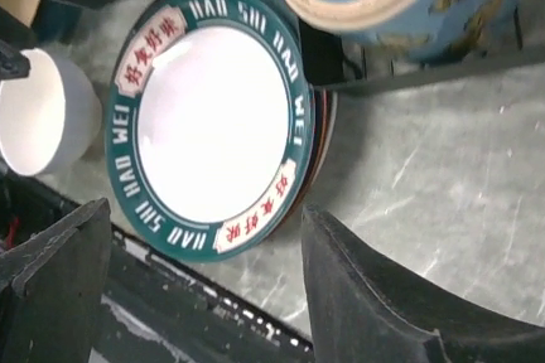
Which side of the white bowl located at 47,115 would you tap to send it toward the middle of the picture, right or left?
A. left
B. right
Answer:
A
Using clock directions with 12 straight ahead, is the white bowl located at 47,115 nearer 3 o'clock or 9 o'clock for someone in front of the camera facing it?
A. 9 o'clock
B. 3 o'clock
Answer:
B
